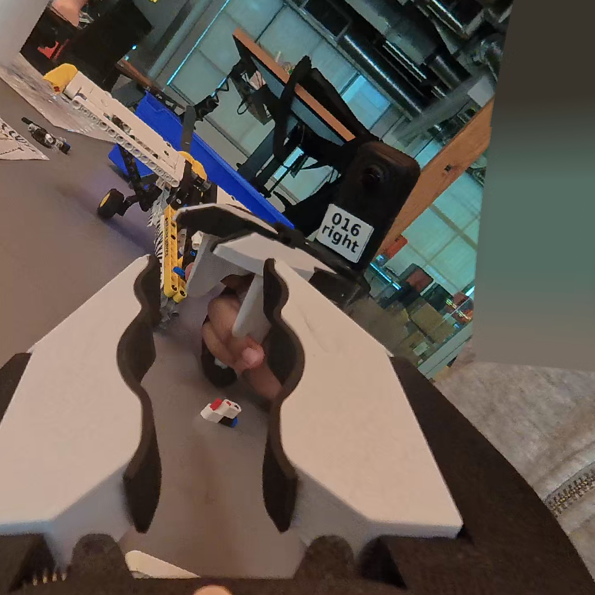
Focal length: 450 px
Query: The grey table near [31, 234] and the surface at [96, 63]: distance? Round it. Spell it out.
Result: Two hundred fifty-two centimetres.
Query: Say which is nearer to the lens: the surface at [242, 237] or the grey table near [31, 234].
Result: The surface at [242, 237].
Query: dist the surface at [242, 237] to the surface at [143, 471]? Round it. Spell it out.
Result: Sixteen centimetres.
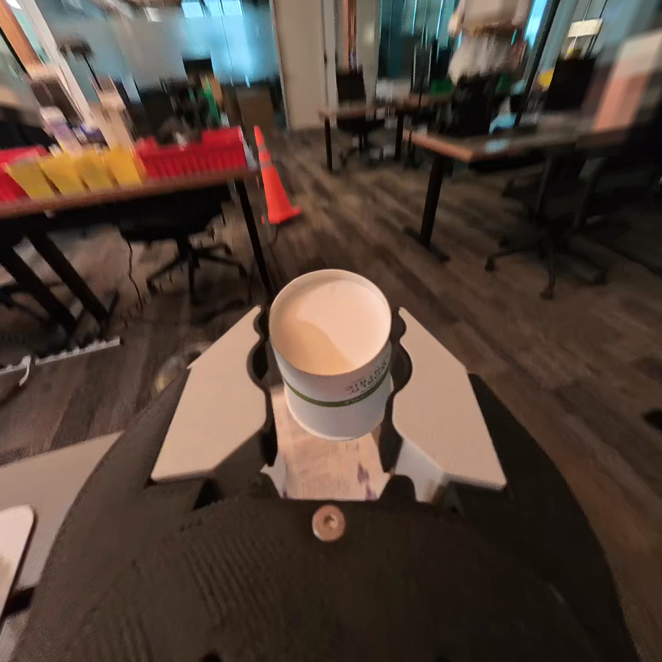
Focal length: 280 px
Query: The white paper cup near [329, 354] and the surface at [122, 279]: distance? Round it. Spell it out.
Result: Two hundred fifty-three centimetres.
Query: Say which is nearer to the lens: the white paper cup near [329, 354] or the surface at [485, 263].
Result: The white paper cup near [329, 354].
Query: dist the surface at [578, 210] to the surface at [104, 354]? Round it. Spell it out.
Result: Two hundred fifty-nine centimetres.
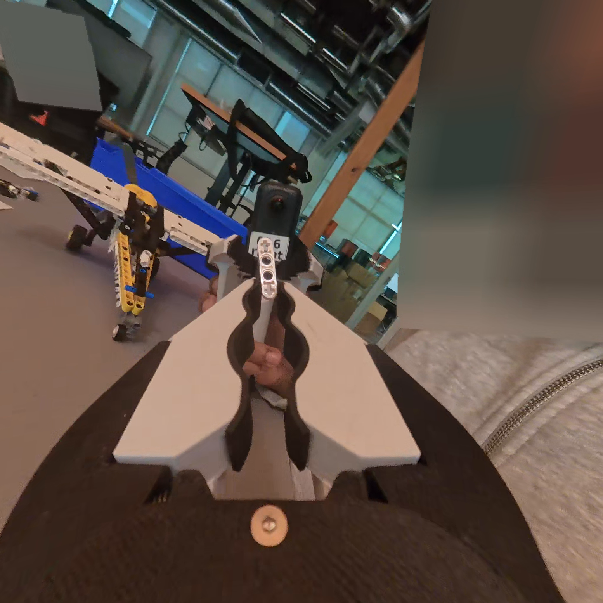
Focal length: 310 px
Query: The blue bin near [184, 198] and the surface at [358, 11]: distance? Round it. Spell it out.
Result: Four hundred twenty-nine centimetres.
Query: Say which is nearer to the lens: the surface at [336, 98] or the blue bin near [184, 198].
Result: The blue bin near [184, 198].
Query: dist the surface at [501, 417] to the surface at [241, 401]? Round it. Spell it out.
Result: Seventeen centimetres.
